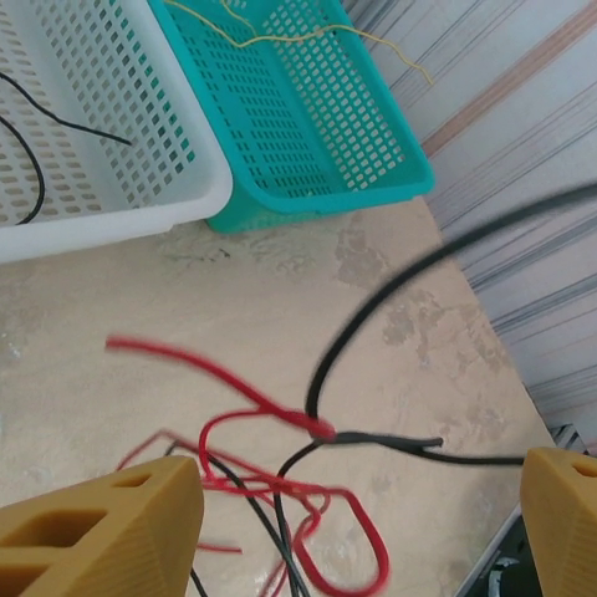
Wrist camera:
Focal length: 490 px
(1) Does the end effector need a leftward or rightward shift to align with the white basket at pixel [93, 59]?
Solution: The white basket at pixel [93, 59]? left.
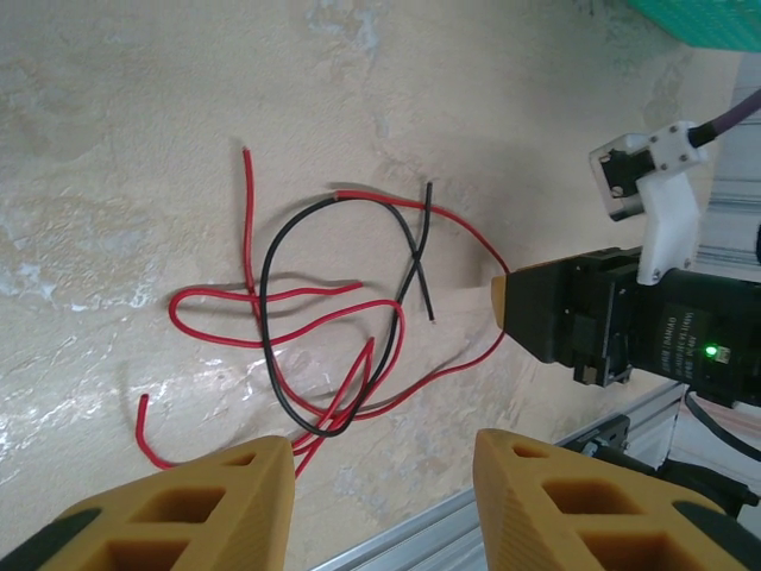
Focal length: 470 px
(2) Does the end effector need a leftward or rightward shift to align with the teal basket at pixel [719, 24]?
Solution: The teal basket at pixel [719, 24]? right.
